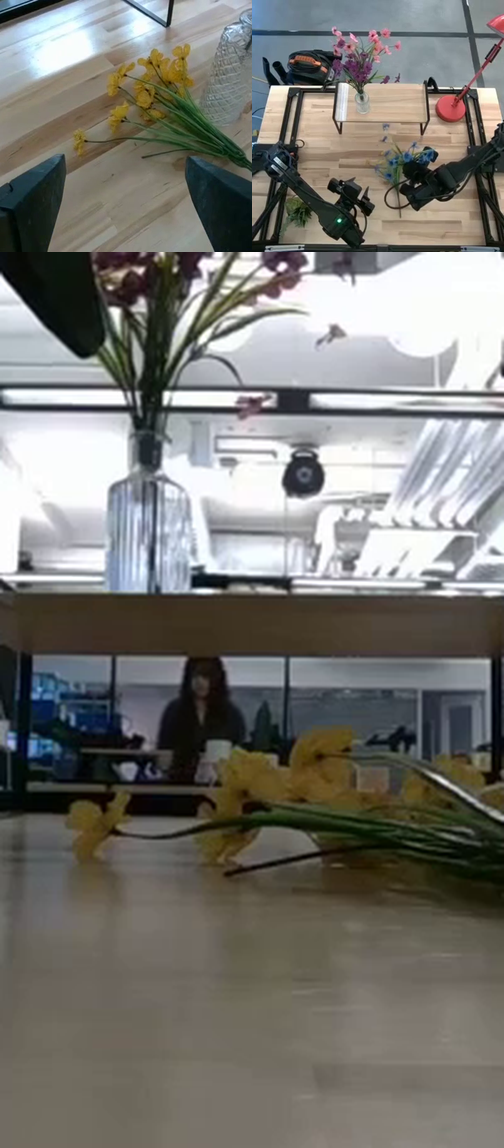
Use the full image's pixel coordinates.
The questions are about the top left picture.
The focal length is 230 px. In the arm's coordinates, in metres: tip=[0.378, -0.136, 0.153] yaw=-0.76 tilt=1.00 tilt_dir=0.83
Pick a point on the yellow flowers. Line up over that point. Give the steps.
Yellow flowers: at (163, 105)
Spot straight below the gripper: (122, 237)
Error right in the picture ≈ 0.064 m
Error up in the picture ≈ 0.172 m
Picture right, in the arm's axes = (cos(yaw), sin(yaw)) = (cos(-0.76), sin(-0.76)) = (0.725, -0.689)
Picture up, in the arm's axes = (-sin(yaw), cos(yaw)) = (0.689, 0.725)
Move = error right × picture right + error up × picture up = 0.064 × (0.725, -0.689) + 0.172 × (0.689, 0.725) = (0.165, 0.081) m
New position = tip + move = (0.378, -0.136) + (0.165, 0.081) = (0.543, -0.055) m
Distance to move = √(0.165² + 0.081²) = 0.184 m
Lined up before moving (within 0.02 m)? 0.184 ≥ 0.02, so no
